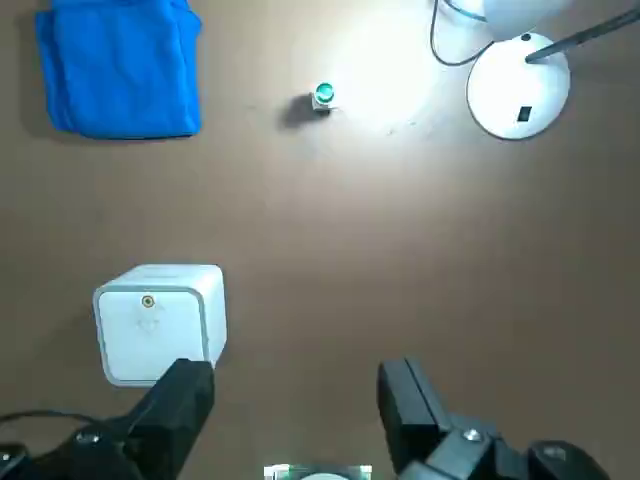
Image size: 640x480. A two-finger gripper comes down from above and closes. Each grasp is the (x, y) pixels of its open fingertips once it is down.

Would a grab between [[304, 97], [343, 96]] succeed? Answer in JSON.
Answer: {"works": true}

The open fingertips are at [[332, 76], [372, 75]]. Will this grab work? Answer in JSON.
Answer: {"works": false, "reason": "finger_hits_object"}

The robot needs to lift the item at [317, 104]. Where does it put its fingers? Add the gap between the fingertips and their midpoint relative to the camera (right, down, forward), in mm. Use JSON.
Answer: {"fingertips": [[305, 98], [342, 94]], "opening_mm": 49, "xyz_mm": [1, -194, 508]}

